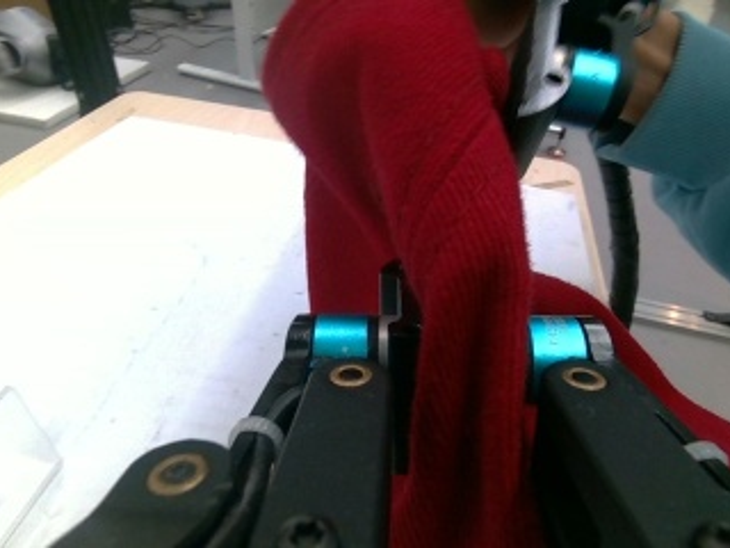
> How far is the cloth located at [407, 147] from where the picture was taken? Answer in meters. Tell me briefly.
0.080 m, roughly.
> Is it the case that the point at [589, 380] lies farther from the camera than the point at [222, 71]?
No
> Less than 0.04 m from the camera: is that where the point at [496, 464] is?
No
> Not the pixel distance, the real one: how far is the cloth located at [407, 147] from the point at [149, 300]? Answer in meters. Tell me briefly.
Just about 0.318 m.
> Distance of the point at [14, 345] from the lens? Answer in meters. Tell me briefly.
Maybe 0.318 m.
